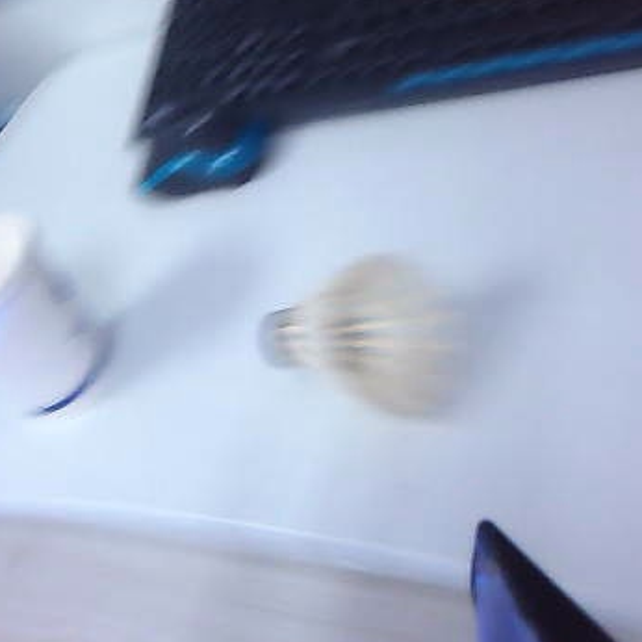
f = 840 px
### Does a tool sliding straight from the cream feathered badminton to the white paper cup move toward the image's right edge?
No

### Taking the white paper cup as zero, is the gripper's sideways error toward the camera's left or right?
Right

